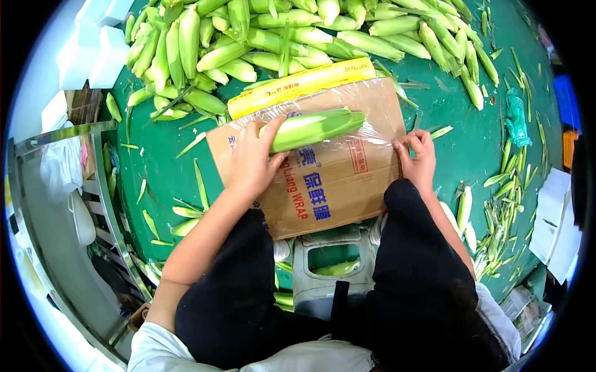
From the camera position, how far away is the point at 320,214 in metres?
0.425

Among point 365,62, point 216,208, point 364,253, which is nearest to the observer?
point 216,208

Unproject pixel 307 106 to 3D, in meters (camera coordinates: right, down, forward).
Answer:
(0.025, -0.155, 0.364)

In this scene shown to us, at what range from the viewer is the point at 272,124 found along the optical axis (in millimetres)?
314

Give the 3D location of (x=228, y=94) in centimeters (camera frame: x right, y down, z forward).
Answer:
(-22.5, -29.9, 56.4)

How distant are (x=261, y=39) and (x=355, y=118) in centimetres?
34.1

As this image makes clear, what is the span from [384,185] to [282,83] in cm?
36.2

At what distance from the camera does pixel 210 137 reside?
403mm

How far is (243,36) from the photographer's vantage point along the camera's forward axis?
0.348m

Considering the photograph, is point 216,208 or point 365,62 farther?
point 365,62

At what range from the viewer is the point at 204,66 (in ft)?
1.424

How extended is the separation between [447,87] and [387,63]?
0.270 meters

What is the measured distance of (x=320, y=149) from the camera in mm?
385

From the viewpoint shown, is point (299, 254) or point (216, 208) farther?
point (299, 254)

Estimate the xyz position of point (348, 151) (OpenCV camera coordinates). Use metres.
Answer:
(0.109, -0.064, 0.381)

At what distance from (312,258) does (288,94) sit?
1.935 ft

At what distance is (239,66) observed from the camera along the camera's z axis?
48.7 centimetres

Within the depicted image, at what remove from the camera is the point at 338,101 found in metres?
0.354

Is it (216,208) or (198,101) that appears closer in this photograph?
(216,208)

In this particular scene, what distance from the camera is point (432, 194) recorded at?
31.1 centimetres

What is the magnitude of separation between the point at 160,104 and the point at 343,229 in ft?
2.580

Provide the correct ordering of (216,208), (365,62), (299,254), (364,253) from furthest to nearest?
(299,254) → (364,253) → (365,62) → (216,208)

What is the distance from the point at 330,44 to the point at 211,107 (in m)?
0.421
